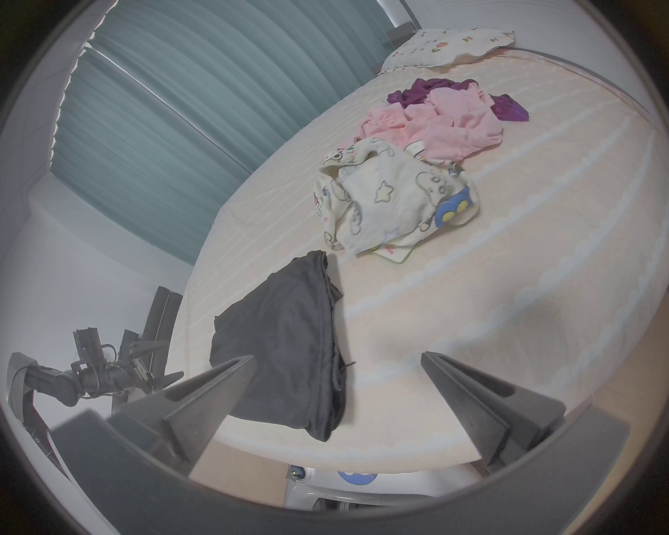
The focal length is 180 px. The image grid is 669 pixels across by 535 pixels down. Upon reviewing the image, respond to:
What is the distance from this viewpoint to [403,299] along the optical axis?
18.1cm

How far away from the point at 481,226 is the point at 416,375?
166 mm

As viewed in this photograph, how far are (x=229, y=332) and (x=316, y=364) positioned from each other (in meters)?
0.22

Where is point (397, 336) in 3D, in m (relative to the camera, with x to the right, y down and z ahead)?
(0.062, 0.067, 0.166)

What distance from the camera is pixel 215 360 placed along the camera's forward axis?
293 millimetres

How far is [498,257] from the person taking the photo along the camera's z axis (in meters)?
0.14

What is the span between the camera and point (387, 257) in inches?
8.31

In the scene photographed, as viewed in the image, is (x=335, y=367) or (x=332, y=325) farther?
(x=332, y=325)

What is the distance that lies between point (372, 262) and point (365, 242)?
3.5 centimetres

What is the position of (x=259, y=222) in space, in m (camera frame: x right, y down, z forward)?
(-0.233, -0.140, 0.529)

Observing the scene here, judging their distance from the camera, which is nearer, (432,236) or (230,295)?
(432,236)

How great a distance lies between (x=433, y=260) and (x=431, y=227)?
0.118 feet

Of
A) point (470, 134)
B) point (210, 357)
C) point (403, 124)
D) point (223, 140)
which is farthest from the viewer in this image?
point (223, 140)

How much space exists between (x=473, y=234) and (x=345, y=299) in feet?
0.55

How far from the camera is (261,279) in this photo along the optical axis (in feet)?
1.20

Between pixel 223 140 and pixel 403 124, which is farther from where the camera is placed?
pixel 223 140

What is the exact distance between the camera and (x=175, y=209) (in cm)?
151.0

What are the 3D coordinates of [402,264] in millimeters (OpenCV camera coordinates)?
(79, -4, 200)

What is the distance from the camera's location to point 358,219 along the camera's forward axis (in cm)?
19.5

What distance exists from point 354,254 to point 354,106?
2.618ft

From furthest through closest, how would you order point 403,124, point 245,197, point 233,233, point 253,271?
point 245,197 > point 233,233 > point 253,271 > point 403,124

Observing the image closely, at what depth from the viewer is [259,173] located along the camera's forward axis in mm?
998

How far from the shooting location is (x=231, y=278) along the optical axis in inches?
18.48
